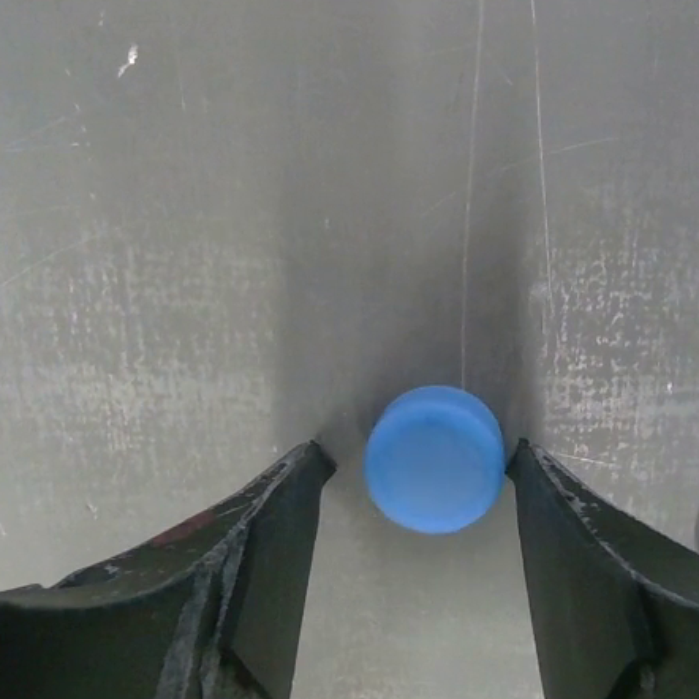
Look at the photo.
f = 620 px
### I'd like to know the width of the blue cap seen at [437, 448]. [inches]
1.2 inches

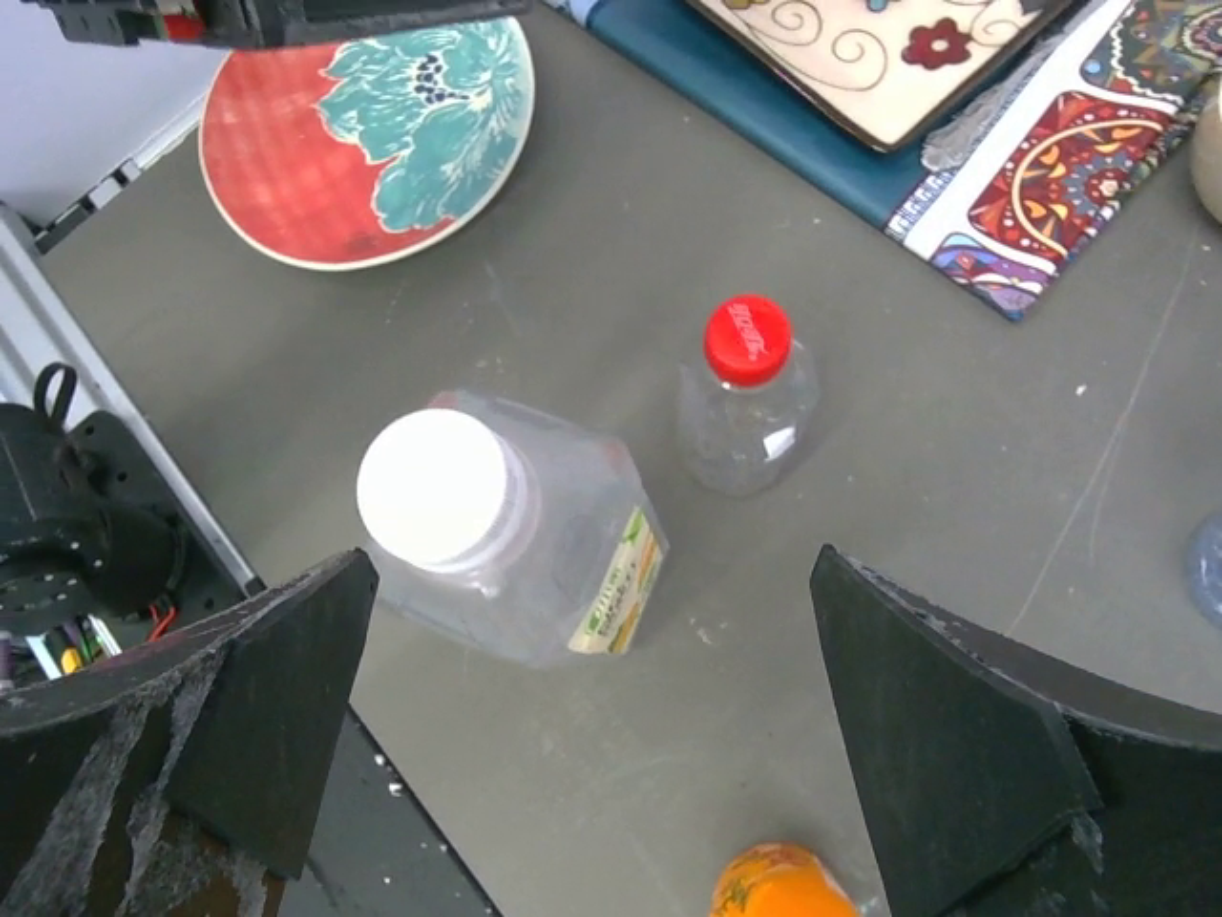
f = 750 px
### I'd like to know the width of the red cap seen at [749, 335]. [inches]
1.1 inches

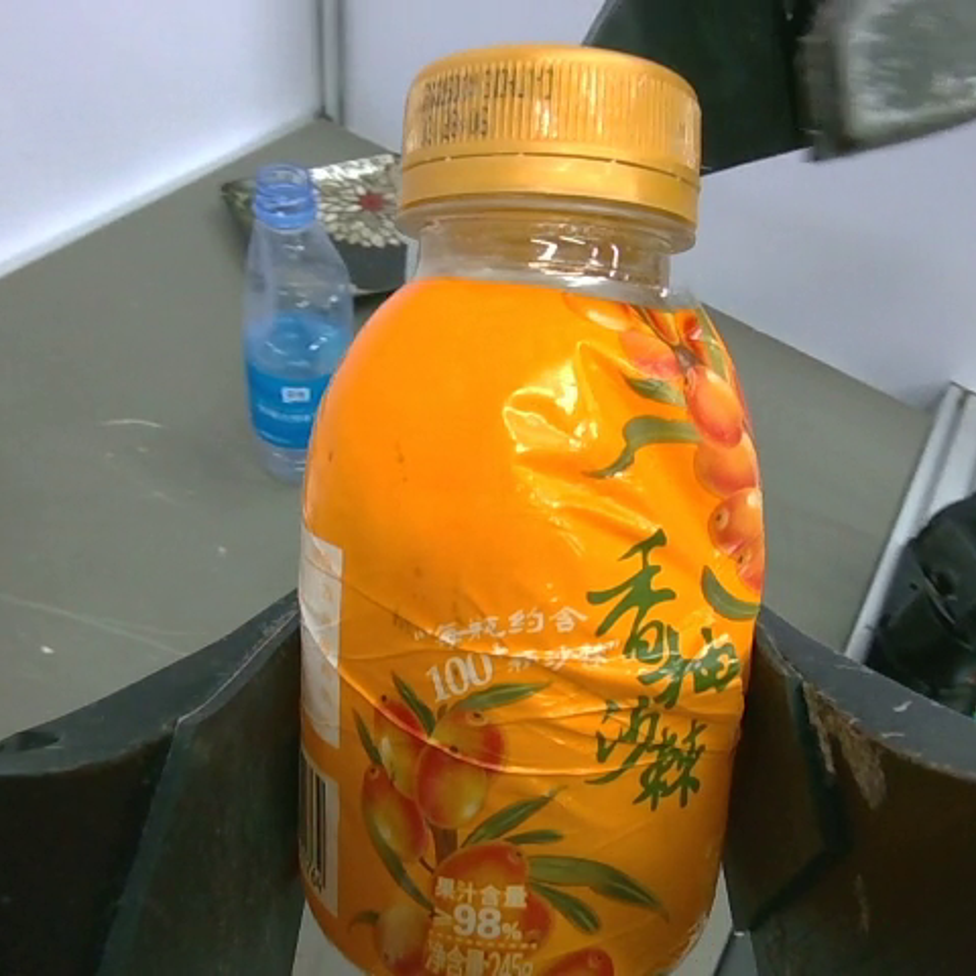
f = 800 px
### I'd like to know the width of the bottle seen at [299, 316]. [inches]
2.5 inches

